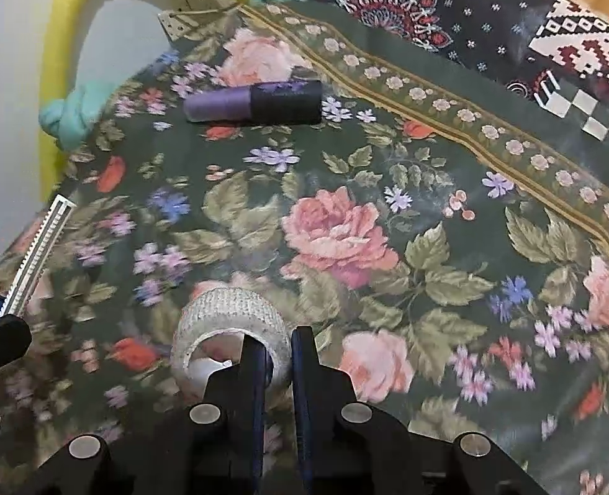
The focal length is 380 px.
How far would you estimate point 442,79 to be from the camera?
0.227 m

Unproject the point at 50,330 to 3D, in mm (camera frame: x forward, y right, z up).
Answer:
(170, -135, -46)

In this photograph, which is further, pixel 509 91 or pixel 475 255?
pixel 509 91

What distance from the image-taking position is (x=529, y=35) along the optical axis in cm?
20.1

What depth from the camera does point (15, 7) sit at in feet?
1.476

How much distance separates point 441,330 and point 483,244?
0.054 metres

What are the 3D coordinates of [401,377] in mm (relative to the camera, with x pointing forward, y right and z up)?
(151, 42, -54)

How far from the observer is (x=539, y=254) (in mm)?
172

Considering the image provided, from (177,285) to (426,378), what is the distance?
120 millimetres

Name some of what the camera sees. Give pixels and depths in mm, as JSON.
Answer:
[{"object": "floral bed cover", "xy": [500, 300], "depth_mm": 163}, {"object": "white woven tape roll", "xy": [230, 324], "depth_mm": 106}]

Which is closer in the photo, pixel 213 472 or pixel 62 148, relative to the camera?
pixel 213 472

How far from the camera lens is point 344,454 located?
0.071 m

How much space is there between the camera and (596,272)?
0.523 ft

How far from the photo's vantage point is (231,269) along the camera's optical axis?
17.9cm

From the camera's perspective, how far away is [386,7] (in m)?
0.246

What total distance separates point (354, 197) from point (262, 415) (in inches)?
5.40

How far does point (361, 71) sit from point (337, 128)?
0.057 meters

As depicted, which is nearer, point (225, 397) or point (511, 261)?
point (225, 397)
